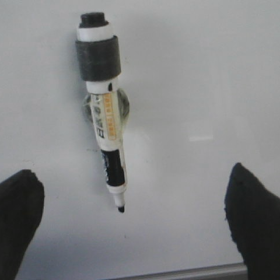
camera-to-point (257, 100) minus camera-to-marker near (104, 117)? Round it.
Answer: It's 4cm farther away.
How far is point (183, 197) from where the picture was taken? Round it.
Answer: Estimated at 25cm.
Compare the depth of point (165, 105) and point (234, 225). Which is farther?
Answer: It's point (165, 105).
